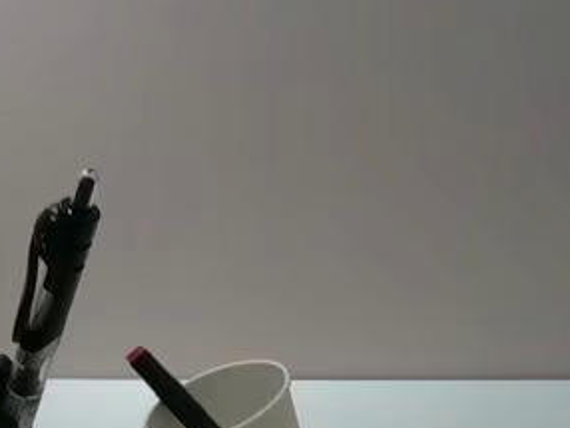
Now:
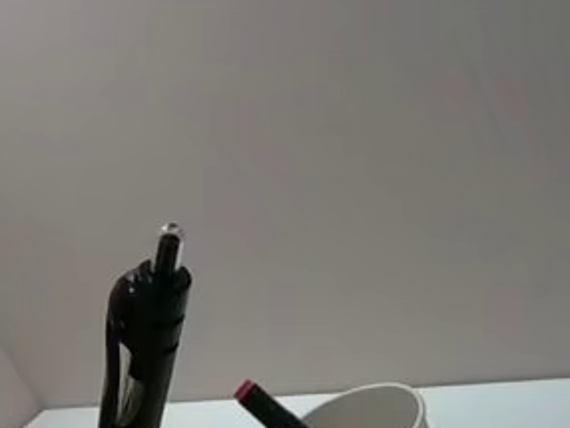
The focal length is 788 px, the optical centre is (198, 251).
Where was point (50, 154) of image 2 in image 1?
out of view
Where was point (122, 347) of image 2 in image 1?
[41, 263]
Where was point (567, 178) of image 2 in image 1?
[436, 201]
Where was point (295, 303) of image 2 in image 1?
[193, 291]
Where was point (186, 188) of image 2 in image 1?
[104, 172]
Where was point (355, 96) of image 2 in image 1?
[266, 107]
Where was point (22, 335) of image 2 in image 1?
out of view
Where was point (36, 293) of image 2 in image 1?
out of view
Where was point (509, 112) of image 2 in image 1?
[394, 138]
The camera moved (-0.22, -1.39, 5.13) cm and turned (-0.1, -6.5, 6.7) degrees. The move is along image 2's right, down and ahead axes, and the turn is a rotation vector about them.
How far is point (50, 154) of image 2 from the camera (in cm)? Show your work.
In image 1: out of view, so can't triangulate
Estimated depth ≈ 75.6 cm
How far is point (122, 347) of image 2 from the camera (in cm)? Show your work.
In image 1: (41, 263)
Lens distortion: small
Without the rotation = (41, 263) rotated by (0.1, 6.5, -6.7) degrees = (134, 274)
Shift in y = 274 - 347 = -73 px
Pixels from centre = 274 - 251 = 23 px
Depth = (focal length · move down - pixels from centre · move ahead) / shift = (788 · (-1.39) - 23 · 5.13) / (-73) = (-1095.32 - 117.99) / (-73) = -1213.31 / (-73) = 16.6 cm
